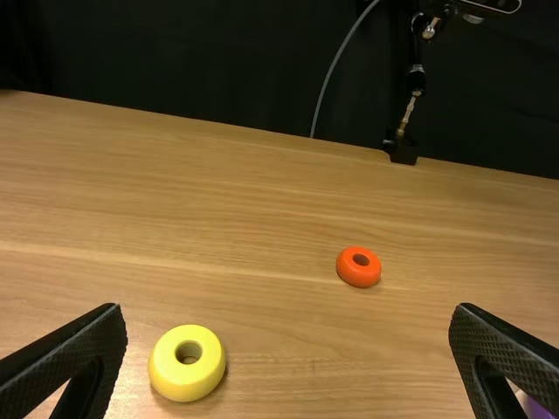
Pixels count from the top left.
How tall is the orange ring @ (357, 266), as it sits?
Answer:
2.0cm
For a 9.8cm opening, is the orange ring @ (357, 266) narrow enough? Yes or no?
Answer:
yes
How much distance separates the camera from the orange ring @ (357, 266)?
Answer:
32.0cm
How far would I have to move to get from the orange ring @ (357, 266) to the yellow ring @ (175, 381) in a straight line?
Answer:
18.5cm
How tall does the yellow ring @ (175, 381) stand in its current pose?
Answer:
2.1cm
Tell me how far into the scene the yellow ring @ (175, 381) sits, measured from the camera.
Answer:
20.2cm
